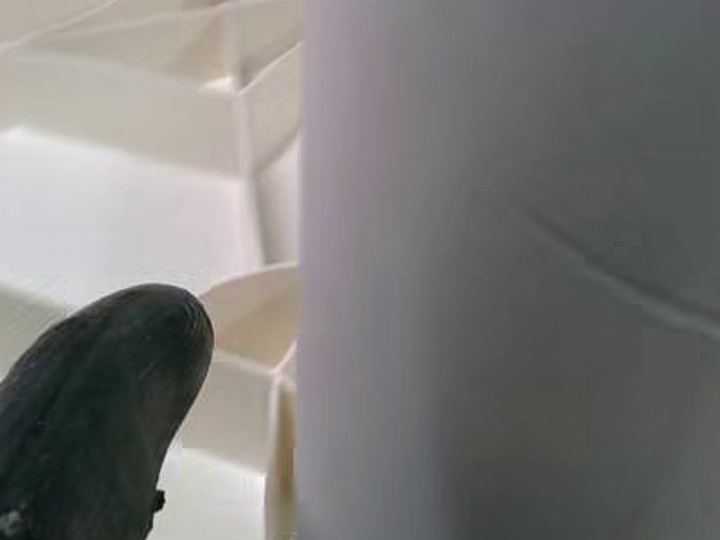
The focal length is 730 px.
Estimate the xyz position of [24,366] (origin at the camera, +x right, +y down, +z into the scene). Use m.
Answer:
(-0.032, 0.009, 0.069)

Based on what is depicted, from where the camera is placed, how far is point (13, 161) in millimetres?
254

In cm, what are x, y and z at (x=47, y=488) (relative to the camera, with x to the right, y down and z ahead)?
(-2.6, 1.8, 6.0)

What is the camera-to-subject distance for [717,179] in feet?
0.16

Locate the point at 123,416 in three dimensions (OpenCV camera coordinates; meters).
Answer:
(-0.023, 0.014, 0.071)

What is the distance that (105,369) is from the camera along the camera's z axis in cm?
7.1

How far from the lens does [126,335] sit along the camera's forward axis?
77 millimetres

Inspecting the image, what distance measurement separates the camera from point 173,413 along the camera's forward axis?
84 mm

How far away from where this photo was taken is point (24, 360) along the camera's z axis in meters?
0.07

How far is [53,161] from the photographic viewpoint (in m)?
0.25

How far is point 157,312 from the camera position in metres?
0.09

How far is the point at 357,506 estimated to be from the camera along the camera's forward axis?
6.7cm

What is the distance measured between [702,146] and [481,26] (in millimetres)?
16
